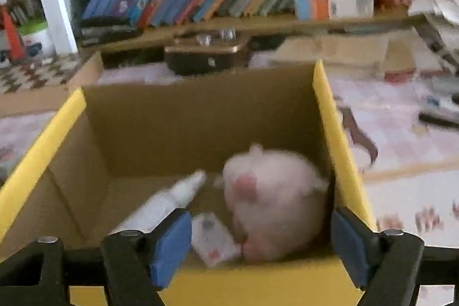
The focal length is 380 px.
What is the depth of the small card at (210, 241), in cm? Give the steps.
Physical span: about 3.4 cm
Edge pixels: (195, 252), (229, 229)
Span in pixels = sqrt((229 - 195)^2 + (252 - 229)^2) = 41 px
Depth = focal length * physical span / span in pixels = 380 * 3.4 / 41 = 31.5 cm
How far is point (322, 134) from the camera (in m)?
0.303
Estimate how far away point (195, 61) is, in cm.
58.5
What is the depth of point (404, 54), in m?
0.593
